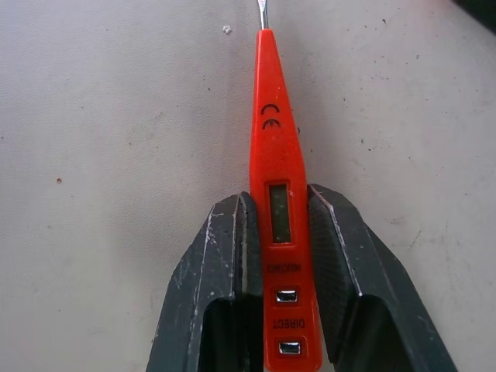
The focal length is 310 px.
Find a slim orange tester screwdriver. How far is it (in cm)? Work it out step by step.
Location: (277, 187)
Edge pixels: (250, 188), (306, 184)
Size in the image = sqrt((306 - 250)^2 + (188 - 184)^2) = 56 px
Actual size: about 1.7 cm
Depth = focal length * actual size / size in the image = 310 * 1.7 / 56 = 9.4 cm
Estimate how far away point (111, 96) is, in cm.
10.8
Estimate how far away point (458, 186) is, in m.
0.10
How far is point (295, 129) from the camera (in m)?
0.10
